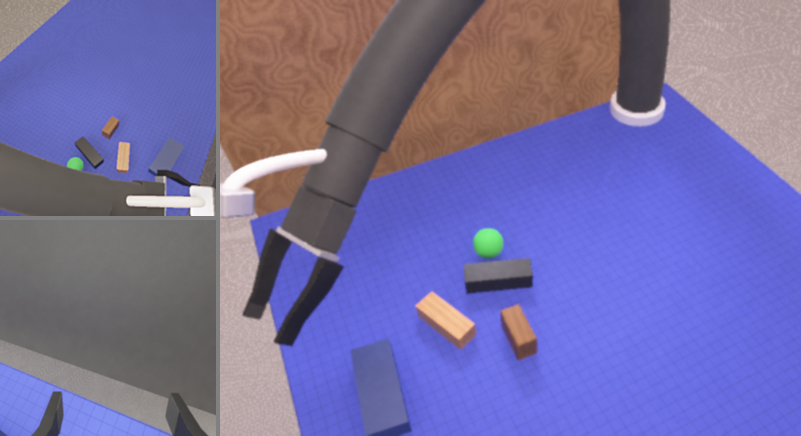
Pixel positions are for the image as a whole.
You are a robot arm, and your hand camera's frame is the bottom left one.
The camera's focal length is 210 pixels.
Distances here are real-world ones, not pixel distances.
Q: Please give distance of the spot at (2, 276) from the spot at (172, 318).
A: 51.3 centimeters
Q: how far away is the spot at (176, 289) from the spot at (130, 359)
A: 45.9 centimeters
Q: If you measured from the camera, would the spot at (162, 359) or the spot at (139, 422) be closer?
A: The spot at (139, 422)
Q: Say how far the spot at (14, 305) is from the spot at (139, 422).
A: 74.8 centimeters
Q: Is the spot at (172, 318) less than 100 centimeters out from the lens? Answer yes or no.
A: Yes
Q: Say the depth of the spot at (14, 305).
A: 79.5 centimeters
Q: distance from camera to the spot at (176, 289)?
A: 39.4 centimeters
